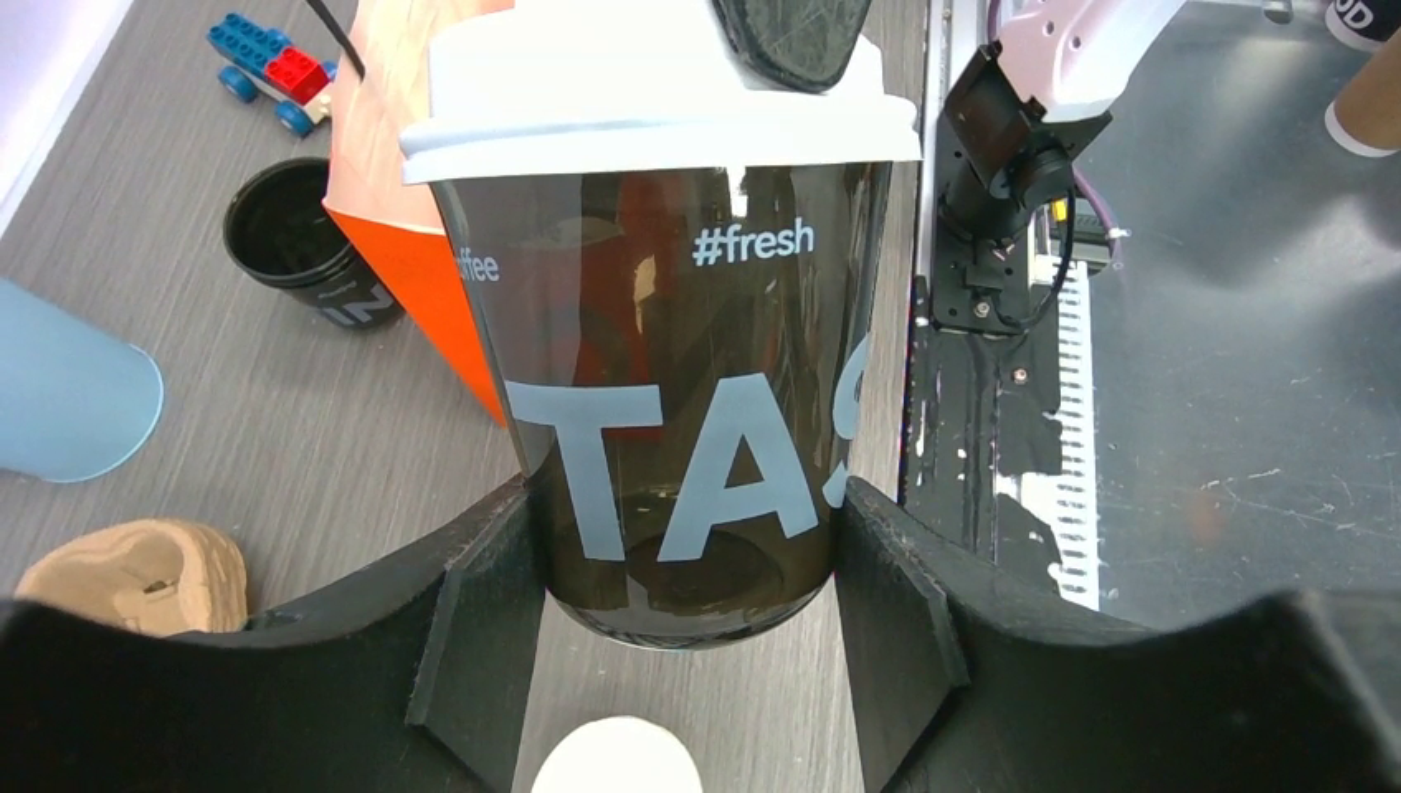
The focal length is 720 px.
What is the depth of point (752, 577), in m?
0.122
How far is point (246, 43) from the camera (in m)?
0.557
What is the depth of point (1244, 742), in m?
0.039
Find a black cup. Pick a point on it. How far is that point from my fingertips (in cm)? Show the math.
Where the fingertips would meet: pixel (688, 486), depth ≈ 14.9 cm
Black cup: pixel (289, 246), depth ≈ 48.0 cm
Ahead = object depth − fingertip depth = 48.0 − 14.9 = 33.1 cm
Right of the fingertips ≈ -27.5 cm
Down from the fingertips ≈ -12.2 cm
Straight-line distance = √(ahead² + right² + down²) = √(33.1² + (-27.5)² + (-12.2)²) = 44.7 cm
